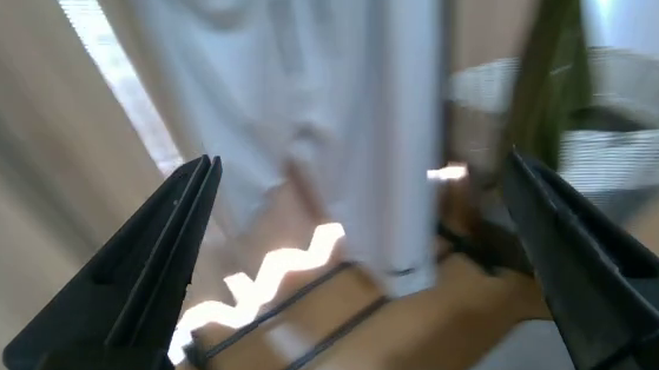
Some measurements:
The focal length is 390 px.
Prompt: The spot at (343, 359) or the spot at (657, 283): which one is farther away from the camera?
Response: the spot at (343, 359)

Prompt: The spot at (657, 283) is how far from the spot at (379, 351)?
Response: 0.881 metres

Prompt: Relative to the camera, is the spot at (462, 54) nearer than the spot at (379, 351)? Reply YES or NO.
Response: NO

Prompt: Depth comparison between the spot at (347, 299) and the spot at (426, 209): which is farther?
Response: the spot at (347, 299)

